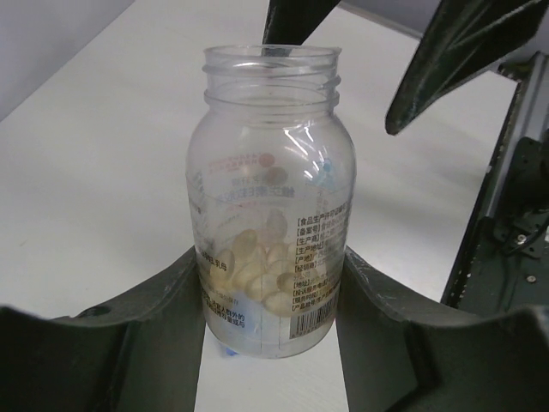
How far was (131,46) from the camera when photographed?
596mm

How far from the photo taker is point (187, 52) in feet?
1.953

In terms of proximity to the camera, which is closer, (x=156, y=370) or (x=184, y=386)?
(x=156, y=370)

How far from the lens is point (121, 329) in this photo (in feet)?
0.208

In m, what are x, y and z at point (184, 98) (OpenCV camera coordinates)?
(-0.153, -0.178, 0.556)

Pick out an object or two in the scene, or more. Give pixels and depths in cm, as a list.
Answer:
- bottle (270,172): 8.1 cm

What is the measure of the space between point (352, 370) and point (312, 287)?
0.032 meters

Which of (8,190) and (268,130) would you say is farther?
(8,190)

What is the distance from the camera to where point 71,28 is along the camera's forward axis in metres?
0.564

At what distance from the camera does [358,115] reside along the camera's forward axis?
55.6cm

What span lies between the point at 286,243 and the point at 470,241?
1.589ft

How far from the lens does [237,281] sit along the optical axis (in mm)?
96

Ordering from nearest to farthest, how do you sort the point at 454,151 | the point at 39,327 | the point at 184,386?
the point at 39,327, the point at 184,386, the point at 454,151

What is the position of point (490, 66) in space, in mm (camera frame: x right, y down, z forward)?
(98, -63, 152)

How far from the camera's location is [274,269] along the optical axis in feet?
0.302

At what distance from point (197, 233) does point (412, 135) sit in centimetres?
52.4

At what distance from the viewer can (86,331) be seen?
0.052 meters

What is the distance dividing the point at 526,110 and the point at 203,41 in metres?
0.585
